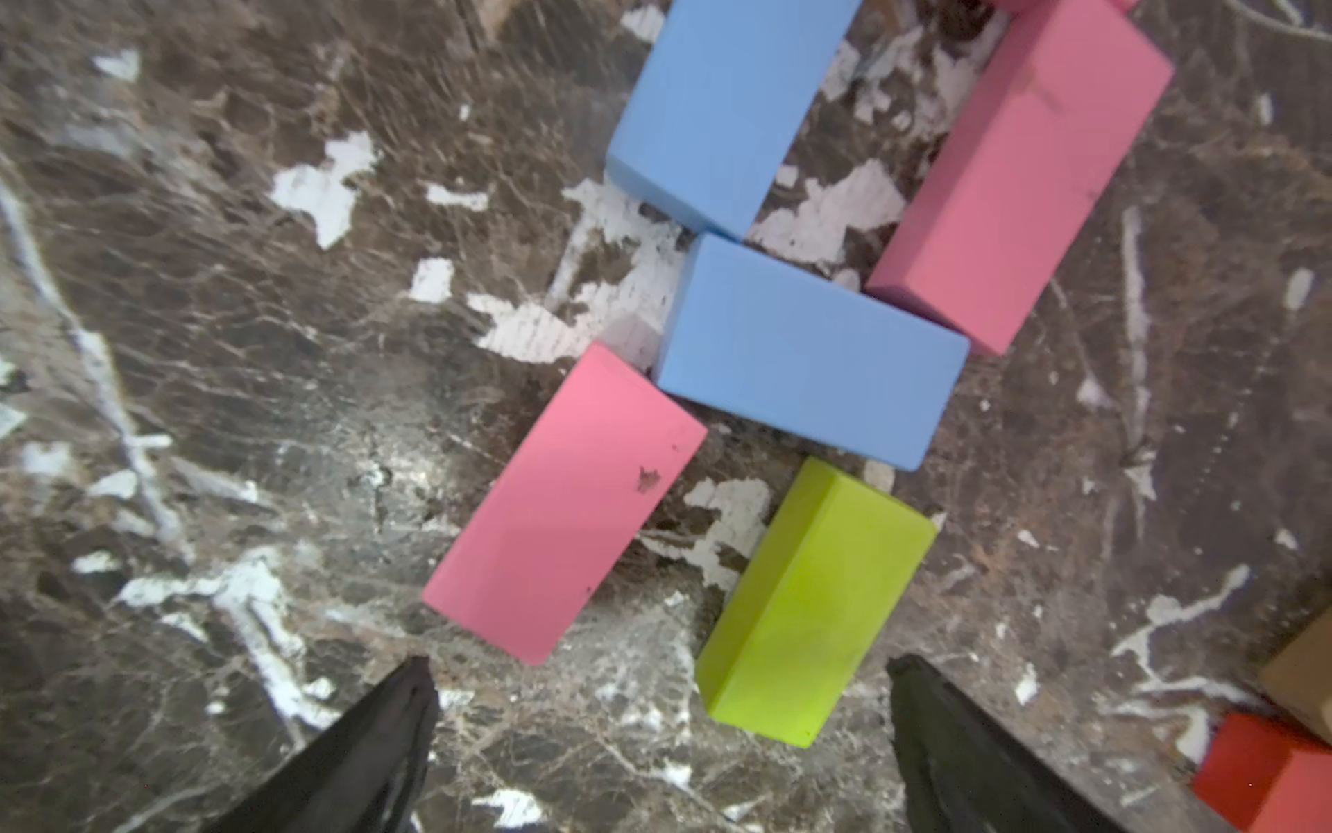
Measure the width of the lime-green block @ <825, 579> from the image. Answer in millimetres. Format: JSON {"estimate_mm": 33}
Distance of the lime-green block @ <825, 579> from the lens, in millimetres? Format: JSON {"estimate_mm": 104}
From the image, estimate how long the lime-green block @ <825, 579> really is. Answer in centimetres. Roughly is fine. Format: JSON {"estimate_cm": 6}
